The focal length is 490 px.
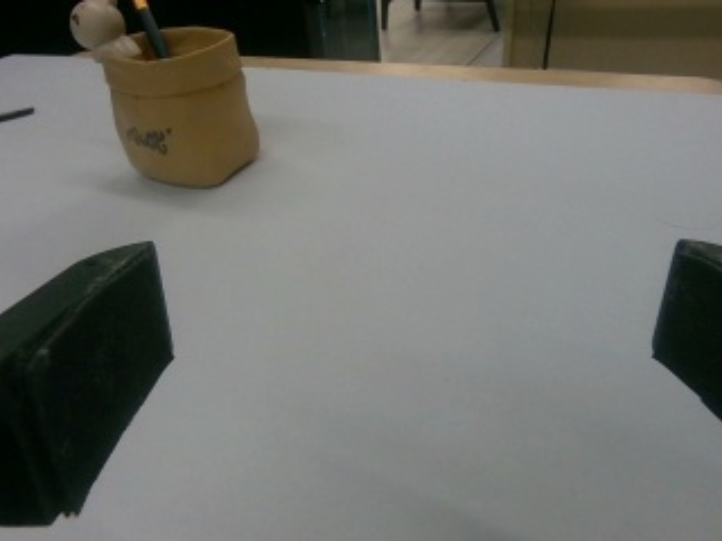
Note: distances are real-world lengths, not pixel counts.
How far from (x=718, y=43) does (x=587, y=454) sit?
1.522 meters

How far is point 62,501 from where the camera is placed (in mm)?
63

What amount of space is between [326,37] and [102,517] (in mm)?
1769

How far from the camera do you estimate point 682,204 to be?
0.236 m

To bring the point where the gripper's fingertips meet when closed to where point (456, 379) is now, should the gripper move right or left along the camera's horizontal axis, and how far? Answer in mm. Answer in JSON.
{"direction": "right", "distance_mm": 21}

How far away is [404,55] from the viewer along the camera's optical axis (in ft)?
9.435

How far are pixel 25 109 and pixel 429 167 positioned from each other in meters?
0.389

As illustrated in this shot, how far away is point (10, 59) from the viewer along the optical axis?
0.633 metres

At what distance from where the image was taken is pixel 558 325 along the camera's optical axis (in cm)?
18.4

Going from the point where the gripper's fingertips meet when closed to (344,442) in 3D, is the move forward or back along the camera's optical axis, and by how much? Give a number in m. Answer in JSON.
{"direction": "forward", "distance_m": 0.045}

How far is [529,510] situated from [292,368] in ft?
0.305

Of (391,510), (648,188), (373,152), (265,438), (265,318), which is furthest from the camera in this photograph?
(373,152)

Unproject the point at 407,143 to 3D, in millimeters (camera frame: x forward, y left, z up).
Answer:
(328, -31, 85)

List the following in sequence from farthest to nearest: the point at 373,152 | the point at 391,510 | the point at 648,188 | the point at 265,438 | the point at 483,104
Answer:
the point at 483,104 → the point at 373,152 → the point at 648,188 → the point at 265,438 → the point at 391,510

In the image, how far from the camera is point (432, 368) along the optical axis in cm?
17.5

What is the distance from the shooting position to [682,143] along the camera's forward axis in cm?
28.6

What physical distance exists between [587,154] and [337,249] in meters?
0.165

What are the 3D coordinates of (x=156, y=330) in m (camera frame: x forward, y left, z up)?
(0.086, 0.035, -0.010)

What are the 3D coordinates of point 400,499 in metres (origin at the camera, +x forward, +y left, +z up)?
(0.139, -0.011, -0.065)

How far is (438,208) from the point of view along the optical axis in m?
0.258

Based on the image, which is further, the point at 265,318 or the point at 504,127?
the point at 504,127

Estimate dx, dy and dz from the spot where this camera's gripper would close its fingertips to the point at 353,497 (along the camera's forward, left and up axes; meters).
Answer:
(0.030, 0.015, -0.059)

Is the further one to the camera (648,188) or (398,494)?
(648,188)

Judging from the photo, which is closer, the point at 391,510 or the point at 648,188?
the point at 391,510

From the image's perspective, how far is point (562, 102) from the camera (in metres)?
0.355

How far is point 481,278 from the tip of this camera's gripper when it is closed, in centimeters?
10.7

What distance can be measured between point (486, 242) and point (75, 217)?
236mm
